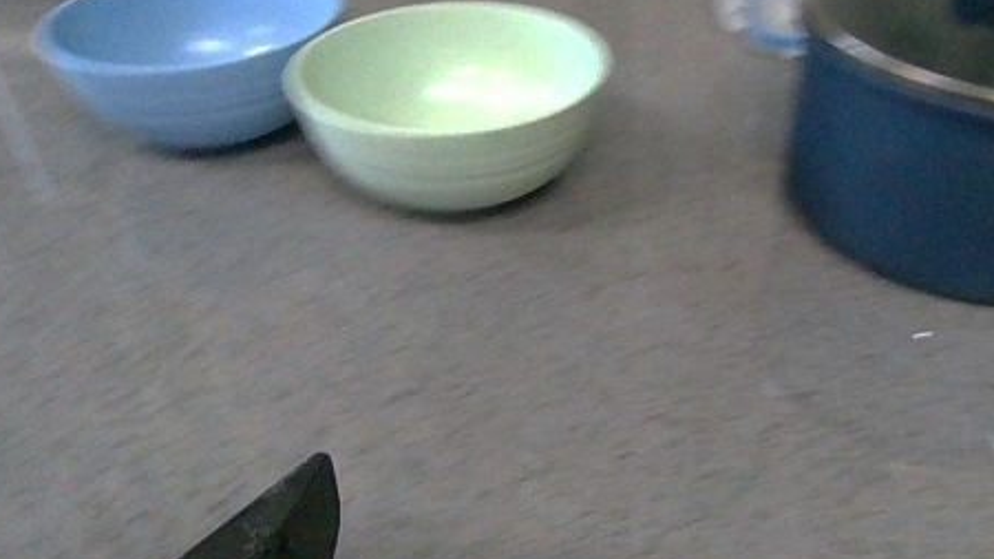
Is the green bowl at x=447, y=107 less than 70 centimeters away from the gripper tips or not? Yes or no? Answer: yes
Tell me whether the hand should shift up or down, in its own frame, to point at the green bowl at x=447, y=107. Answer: down
